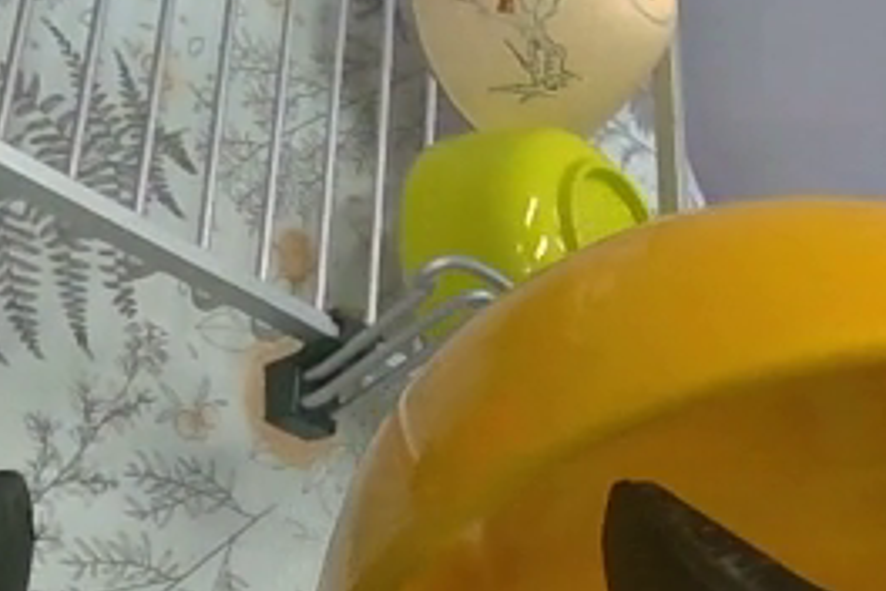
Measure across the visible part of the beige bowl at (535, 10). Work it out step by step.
Actual size ≈ 9.9 cm
Opposite edges: (414, 10), (676, 10)
Size in pixels = 676 − 414 = 262 px
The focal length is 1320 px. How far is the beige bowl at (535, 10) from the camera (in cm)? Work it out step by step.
Distance from the camera = focal length × actual size / size in pixels = 1320 × 9.9 / 262 = 49.9 cm
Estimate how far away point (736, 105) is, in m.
0.735
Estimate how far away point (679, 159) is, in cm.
50.4
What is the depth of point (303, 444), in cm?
45.3
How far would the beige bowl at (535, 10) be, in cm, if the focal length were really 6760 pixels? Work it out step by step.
Distance from the camera = focal length × actual size / size in pixels = 6760 × 9.9 / 262 = 255.4 cm
